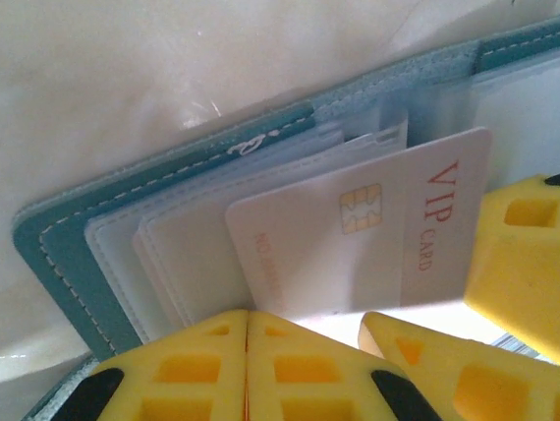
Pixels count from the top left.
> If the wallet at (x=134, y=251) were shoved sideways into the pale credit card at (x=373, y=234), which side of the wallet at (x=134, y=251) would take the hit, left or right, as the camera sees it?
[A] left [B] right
[B]
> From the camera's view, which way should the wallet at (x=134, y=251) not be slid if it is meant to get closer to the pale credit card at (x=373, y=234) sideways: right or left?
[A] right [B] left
[B]
